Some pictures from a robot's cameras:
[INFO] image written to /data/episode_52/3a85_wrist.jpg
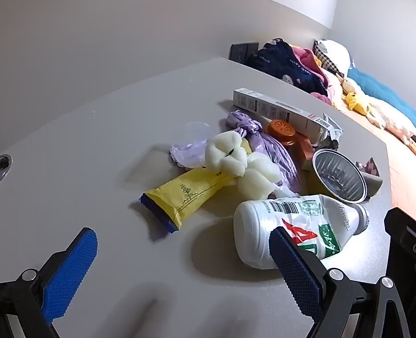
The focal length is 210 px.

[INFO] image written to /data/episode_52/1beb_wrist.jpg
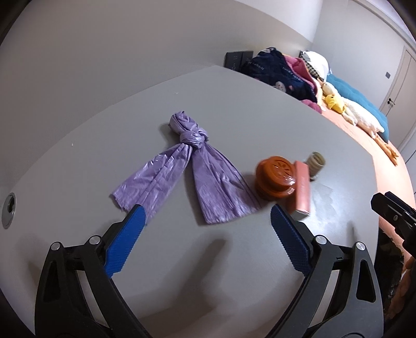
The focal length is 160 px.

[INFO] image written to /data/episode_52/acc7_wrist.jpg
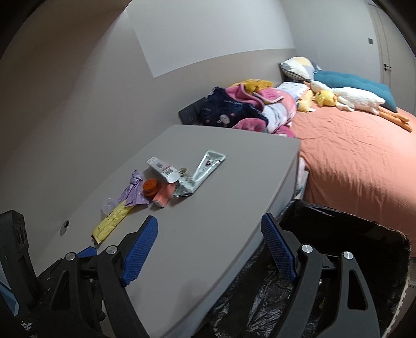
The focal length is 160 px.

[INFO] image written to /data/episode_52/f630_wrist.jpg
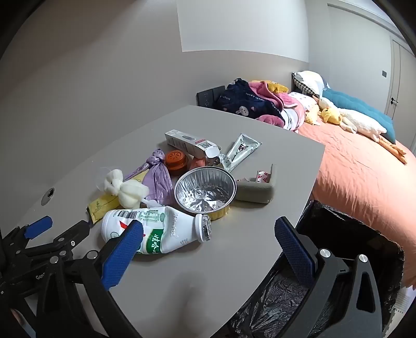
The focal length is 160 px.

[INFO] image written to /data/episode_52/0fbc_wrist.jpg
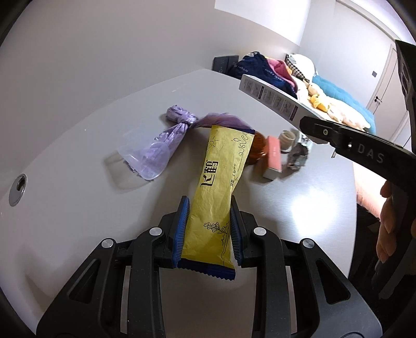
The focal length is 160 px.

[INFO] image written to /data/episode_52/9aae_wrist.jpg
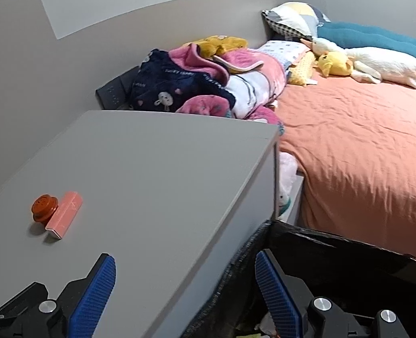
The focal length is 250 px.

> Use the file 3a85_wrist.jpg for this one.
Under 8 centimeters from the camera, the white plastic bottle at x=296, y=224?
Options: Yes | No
No
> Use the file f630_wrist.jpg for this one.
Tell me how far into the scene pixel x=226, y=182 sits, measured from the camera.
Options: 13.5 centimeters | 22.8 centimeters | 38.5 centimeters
22.8 centimeters
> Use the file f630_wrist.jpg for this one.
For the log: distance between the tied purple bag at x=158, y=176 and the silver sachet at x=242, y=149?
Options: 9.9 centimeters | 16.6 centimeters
16.6 centimeters
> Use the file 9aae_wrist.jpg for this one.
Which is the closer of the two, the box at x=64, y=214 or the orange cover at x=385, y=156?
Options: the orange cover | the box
the box
